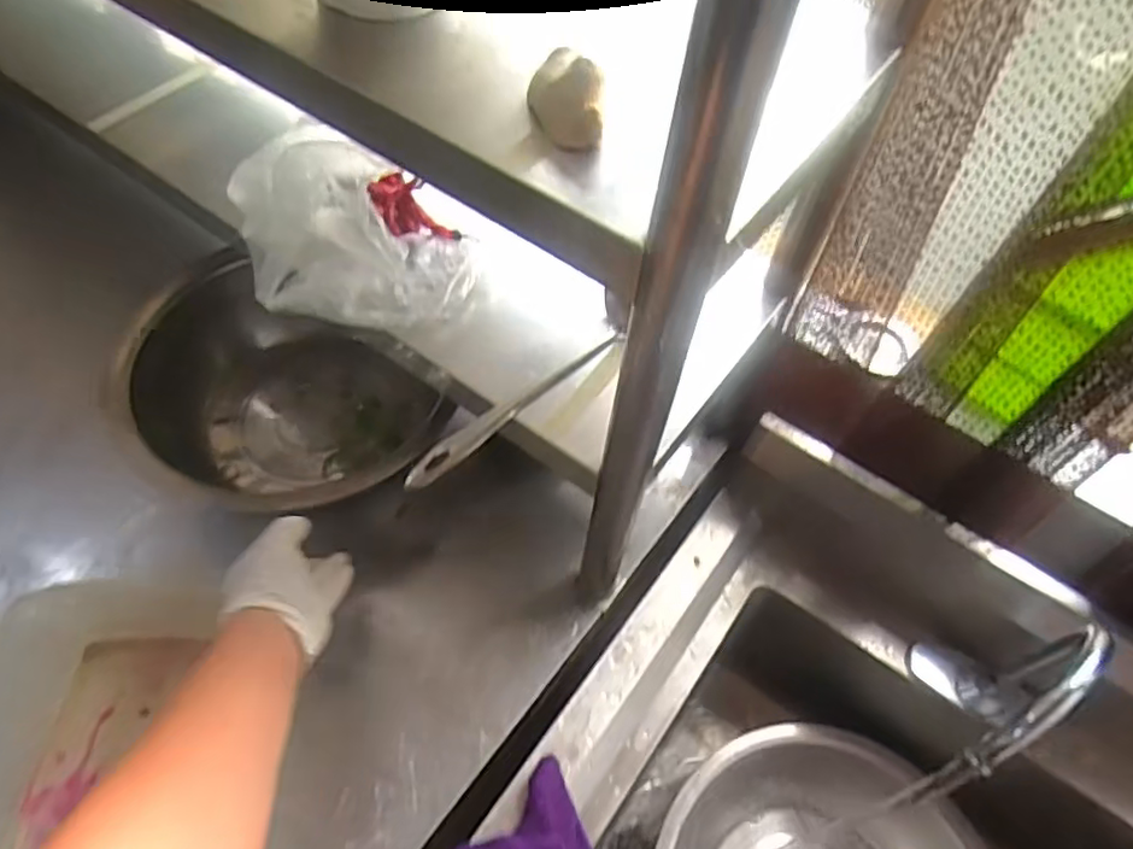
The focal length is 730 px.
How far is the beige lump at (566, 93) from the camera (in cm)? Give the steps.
Edges: (565, 46), (565, 151)
Actual size ≈ 5.6 cm
Size in pixels = 151 - 46 = 105 px
Distance = focal length · actual size / size in pixels = 730 · 5.6 / 105 = 38.9 cm
